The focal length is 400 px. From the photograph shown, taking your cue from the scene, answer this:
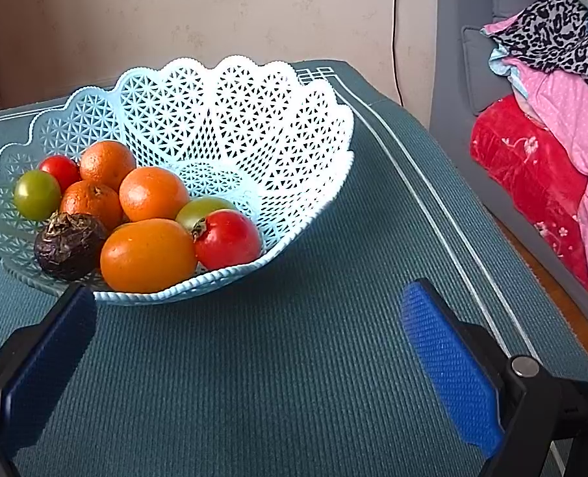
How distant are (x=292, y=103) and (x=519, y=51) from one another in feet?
4.163

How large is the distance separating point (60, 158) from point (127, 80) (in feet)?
0.293

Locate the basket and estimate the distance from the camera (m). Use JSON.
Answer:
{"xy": [298, 159], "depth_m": 0.242}

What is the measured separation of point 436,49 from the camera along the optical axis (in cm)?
144.1

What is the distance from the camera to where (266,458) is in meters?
0.138

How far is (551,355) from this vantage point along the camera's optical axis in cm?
16.4

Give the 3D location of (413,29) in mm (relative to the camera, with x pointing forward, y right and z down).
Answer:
(1391, 504, -813)

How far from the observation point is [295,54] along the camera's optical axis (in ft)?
4.416

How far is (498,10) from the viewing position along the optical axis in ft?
4.006

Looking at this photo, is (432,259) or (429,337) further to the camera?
(432,259)

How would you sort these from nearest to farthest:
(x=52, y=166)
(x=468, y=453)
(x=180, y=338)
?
(x=468, y=453) < (x=180, y=338) < (x=52, y=166)

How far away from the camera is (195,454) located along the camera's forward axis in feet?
0.453

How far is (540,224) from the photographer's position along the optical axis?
3.601 ft

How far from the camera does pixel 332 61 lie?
461mm

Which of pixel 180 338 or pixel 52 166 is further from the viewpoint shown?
pixel 52 166

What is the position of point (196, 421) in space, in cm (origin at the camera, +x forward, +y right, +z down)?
(14.9, -3.7, 7.7)

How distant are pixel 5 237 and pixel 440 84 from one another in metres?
1.652

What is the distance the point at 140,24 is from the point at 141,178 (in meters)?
1.223
